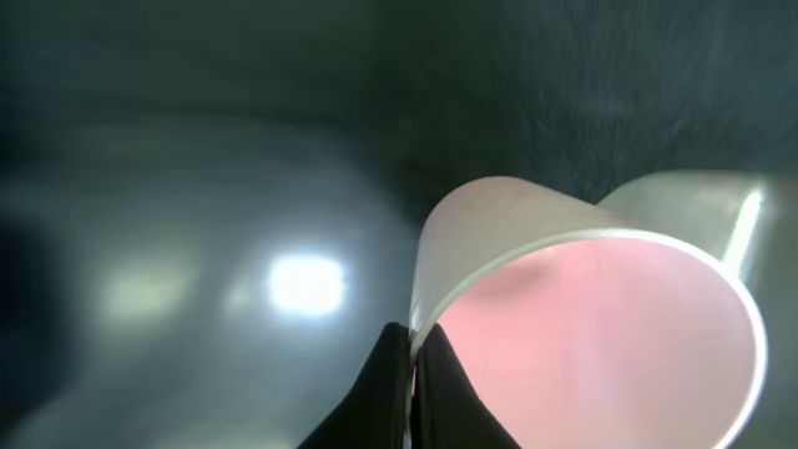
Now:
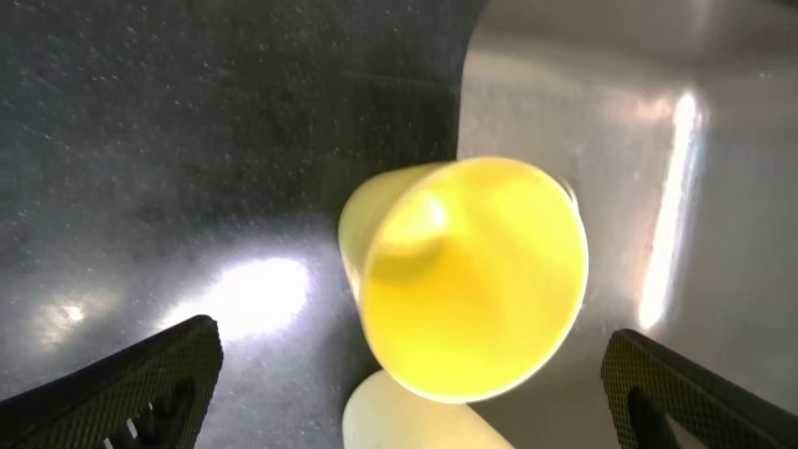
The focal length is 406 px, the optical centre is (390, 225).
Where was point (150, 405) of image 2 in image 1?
on the gripper
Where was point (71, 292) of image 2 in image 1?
out of view
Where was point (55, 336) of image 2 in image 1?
out of view
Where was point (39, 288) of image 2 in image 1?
out of view
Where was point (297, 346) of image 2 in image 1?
out of view
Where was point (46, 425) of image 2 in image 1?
on the gripper
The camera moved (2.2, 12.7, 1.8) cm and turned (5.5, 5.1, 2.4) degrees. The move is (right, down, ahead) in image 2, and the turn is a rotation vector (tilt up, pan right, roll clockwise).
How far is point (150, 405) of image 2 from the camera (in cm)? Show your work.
In image 1: it moves with the camera, so can't triangulate
Depth by eye ~ 7.2 cm
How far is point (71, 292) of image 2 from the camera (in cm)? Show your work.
In image 1: out of view, so can't triangulate
Depth by eye ~ 15.8 cm
